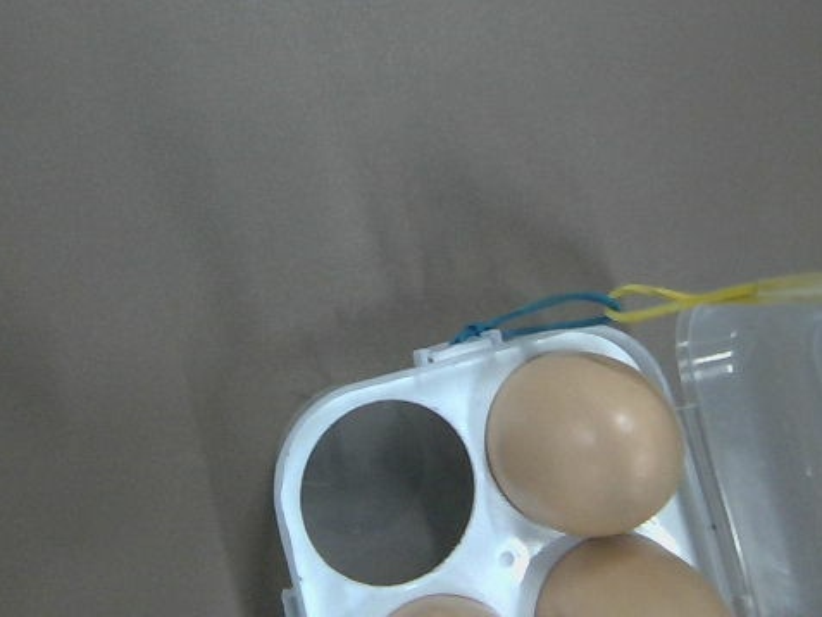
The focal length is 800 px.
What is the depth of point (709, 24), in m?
0.269
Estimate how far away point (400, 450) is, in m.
0.218
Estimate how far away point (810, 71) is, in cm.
27.6
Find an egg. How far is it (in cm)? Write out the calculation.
Position in the image: (585, 440)
Edges: (486, 444), (681, 444)
Apparent size = 681 - 486 = 195 px
True size ~ 4.5 cm
Distance from the camera = focal length * true size / apparent size = 800 * 4.5 / 195 = 18.5 cm
